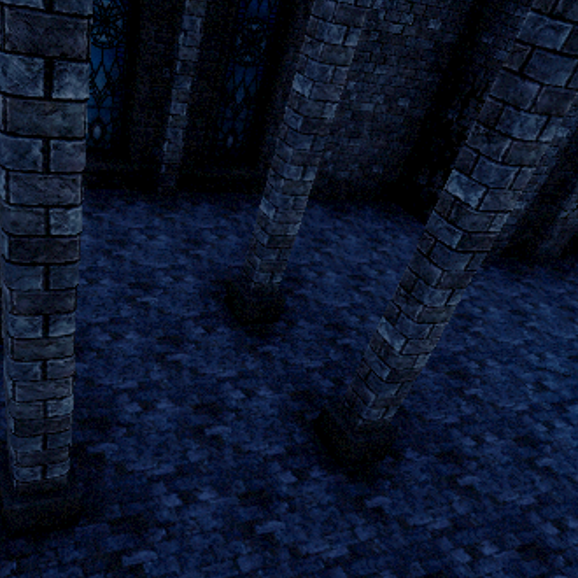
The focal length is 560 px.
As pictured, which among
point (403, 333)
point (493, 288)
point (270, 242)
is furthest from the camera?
point (493, 288)

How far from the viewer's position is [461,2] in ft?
45.9

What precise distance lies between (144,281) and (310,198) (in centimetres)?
642

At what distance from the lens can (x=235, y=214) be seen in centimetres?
1280

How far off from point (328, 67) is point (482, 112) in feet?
8.67

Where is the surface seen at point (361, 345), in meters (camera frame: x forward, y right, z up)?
(9.58, 1.13, -1.00)

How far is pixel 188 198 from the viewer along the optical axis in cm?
1285

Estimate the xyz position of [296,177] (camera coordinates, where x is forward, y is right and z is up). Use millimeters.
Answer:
(8182, 27, 1443)

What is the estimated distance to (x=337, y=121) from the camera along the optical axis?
14.0 m

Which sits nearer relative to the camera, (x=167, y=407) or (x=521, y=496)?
(x=167, y=407)

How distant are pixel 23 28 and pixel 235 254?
8.25 metres

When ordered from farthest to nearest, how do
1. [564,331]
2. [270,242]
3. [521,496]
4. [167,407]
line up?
[564,331] > [270,242] > [521,496] > [167,407]

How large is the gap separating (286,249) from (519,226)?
7.64 m

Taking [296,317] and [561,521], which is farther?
[296,317]

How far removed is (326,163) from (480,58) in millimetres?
3754

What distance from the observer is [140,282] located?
935 centimetres

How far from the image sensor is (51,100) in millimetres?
3164

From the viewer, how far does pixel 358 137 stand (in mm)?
14515

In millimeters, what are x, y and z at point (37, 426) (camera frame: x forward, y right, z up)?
(4264, -2088, -1126)

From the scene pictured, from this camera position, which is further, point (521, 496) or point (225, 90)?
point (225, 90)

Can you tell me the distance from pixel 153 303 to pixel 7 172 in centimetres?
577

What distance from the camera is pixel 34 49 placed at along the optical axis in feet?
9.86

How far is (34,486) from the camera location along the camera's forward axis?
4.63 m
